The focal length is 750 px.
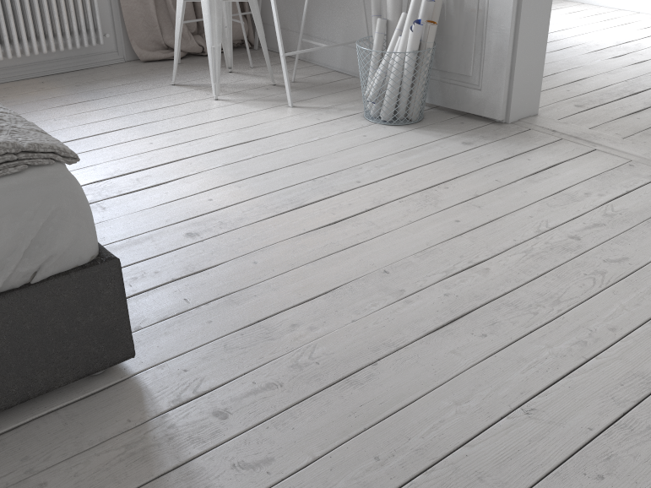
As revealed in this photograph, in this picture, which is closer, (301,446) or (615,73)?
(301,446)

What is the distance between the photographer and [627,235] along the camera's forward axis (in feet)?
8.19

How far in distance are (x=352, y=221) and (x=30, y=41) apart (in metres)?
2.51

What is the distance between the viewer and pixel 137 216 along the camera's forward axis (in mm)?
2671

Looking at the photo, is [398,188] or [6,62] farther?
[6,62]

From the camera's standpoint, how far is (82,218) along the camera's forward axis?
1.66 meters

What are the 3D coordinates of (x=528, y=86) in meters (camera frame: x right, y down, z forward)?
(0.97, -0.75, 3.54)

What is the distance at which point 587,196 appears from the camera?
2.78 metres

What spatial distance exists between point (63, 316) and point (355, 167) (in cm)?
161

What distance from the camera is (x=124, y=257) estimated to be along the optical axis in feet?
7.89

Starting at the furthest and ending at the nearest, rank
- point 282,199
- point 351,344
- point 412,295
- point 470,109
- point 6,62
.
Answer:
point 6,62, point 470,109, point 282,199, point 412,295, point 351,344

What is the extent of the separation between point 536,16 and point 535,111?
471mm

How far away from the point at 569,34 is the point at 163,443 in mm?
4616

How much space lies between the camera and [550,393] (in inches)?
69.4

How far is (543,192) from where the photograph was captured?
9.24 feet

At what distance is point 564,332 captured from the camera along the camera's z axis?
6.53 ft

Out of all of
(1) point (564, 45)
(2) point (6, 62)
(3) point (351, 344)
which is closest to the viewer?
(3) point (351, 344)

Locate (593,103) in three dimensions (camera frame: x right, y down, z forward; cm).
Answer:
(138, -72, 382)

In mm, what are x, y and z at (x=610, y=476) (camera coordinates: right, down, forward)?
(591, 482, 1521)

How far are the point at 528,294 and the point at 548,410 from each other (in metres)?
0.52

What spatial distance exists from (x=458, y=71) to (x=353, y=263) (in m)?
1.61

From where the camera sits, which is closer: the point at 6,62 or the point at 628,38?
the point at 6,62

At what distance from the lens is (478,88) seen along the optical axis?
3530 mm
